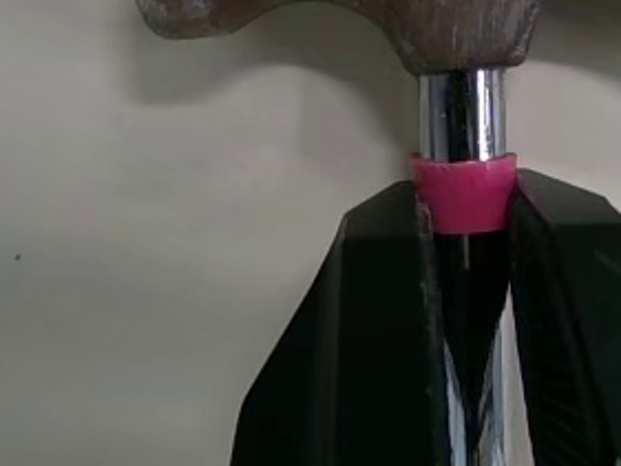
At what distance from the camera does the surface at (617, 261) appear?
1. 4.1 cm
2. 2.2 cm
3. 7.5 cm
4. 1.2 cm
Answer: 3. 7.5 cm
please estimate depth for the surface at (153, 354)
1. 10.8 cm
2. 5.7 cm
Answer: 1. 10.8 cm
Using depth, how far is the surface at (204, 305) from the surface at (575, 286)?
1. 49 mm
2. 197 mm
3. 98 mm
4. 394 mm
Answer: 1. 49 mm
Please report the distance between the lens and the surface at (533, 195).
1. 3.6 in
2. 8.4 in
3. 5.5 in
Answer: 1. 3.6 in
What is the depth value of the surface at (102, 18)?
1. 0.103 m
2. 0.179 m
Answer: 1. 0.103 m
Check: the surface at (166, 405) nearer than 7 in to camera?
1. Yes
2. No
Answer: 1. Yes
